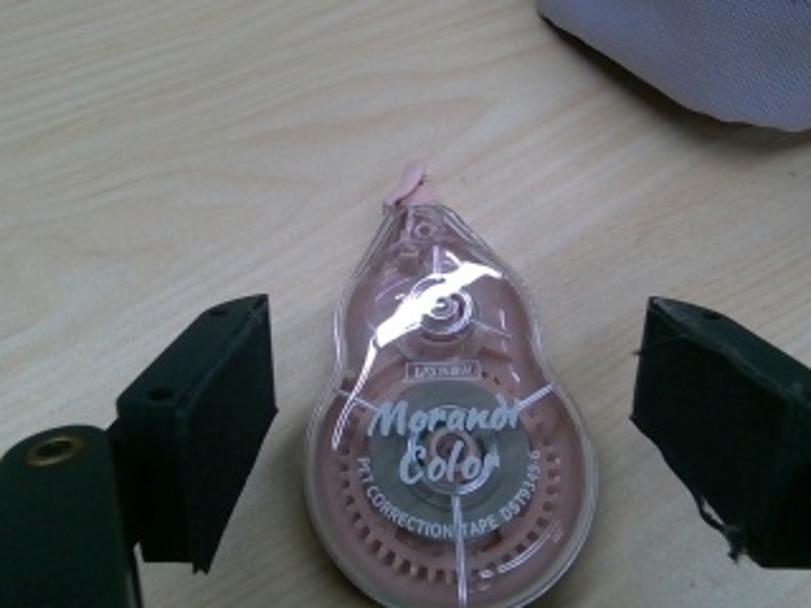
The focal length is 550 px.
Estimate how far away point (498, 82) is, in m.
0.164
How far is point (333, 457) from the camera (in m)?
0.100
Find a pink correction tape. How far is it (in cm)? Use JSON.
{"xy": [449, 462], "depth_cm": 9.4}
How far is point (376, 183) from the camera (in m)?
0.144
